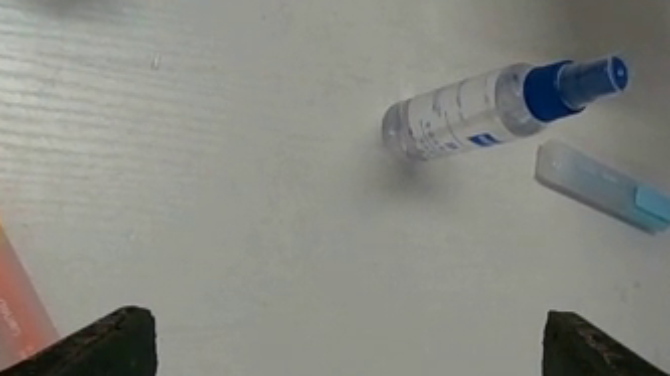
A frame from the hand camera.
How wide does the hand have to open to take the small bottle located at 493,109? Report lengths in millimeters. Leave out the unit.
30
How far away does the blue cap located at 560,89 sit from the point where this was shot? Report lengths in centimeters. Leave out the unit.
30.8
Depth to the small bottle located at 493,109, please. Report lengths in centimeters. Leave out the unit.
33.1
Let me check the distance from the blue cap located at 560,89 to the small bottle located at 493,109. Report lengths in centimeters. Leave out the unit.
3.2
